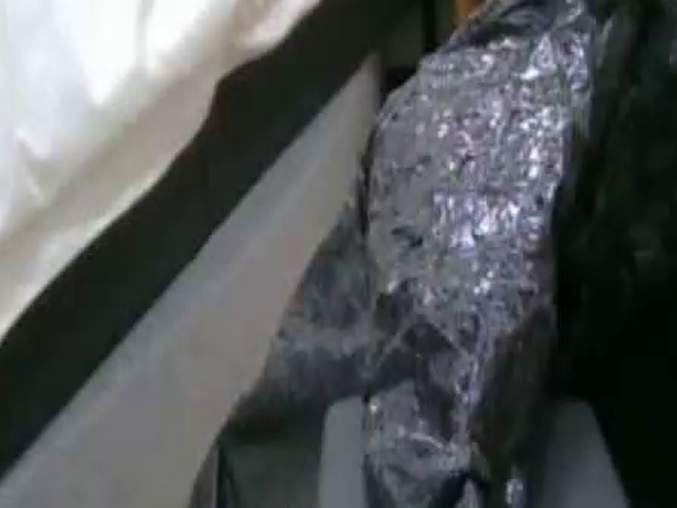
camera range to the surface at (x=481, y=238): 116 mm
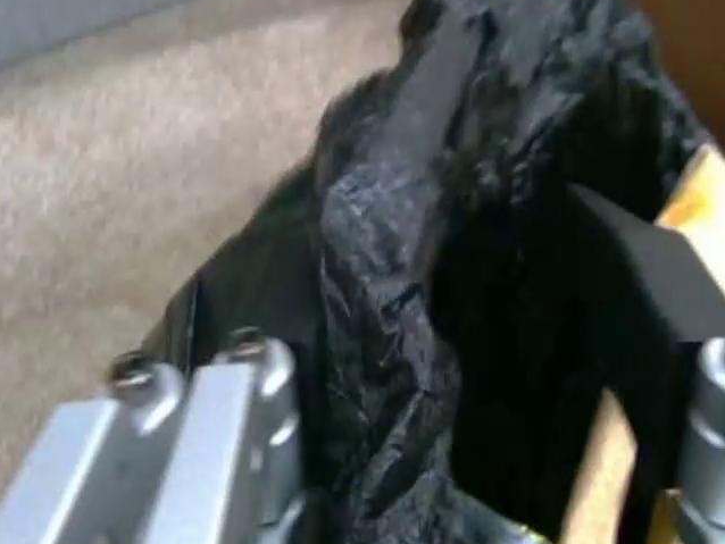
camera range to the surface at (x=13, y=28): 362 mm
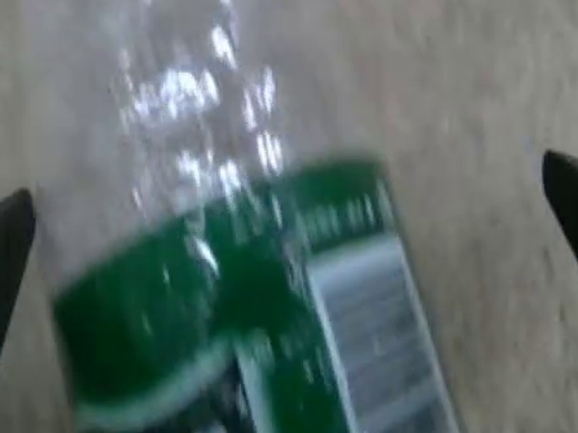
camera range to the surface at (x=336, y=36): 146 mm
